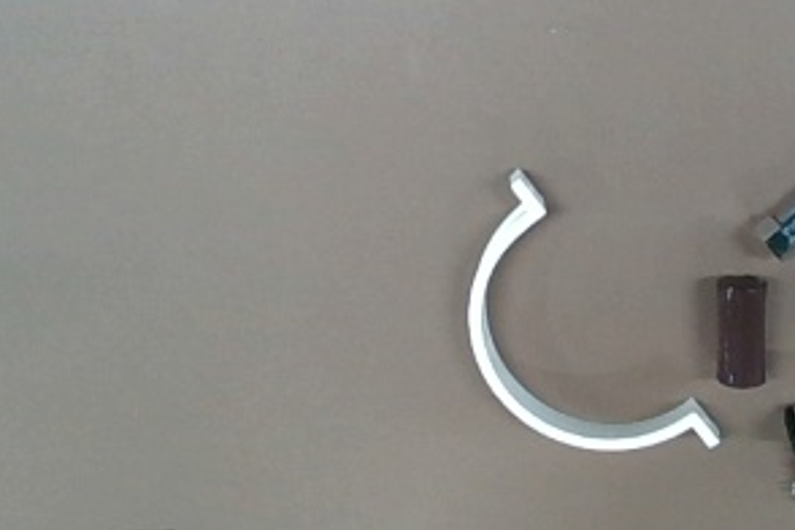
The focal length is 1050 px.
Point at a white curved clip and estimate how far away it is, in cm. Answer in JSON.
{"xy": [688, 417], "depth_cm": 61.7}
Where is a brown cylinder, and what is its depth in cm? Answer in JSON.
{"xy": [742, 296], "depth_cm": 59.9}
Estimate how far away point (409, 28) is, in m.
0.601
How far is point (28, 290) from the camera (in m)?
0.646
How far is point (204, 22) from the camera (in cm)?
60.6
